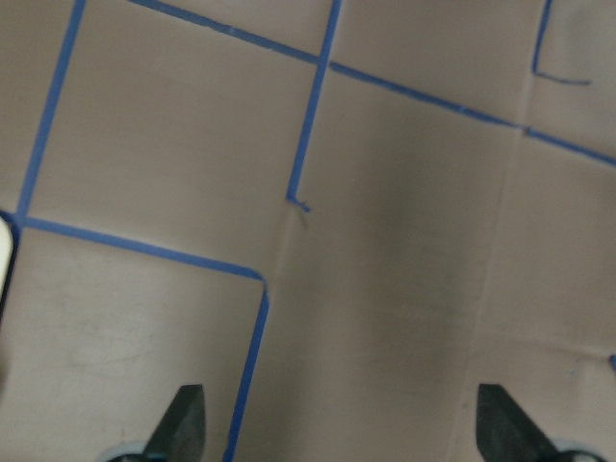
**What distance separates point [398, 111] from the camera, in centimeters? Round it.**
47 cm

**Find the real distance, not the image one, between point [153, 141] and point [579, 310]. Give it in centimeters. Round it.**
50 cm

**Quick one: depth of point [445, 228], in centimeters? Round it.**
48 cm

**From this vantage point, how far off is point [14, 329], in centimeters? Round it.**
44 cm

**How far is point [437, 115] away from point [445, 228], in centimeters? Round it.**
12 cm

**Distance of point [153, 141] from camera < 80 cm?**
yes

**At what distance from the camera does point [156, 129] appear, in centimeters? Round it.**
45 cm

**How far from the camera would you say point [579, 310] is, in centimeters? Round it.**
50 cm

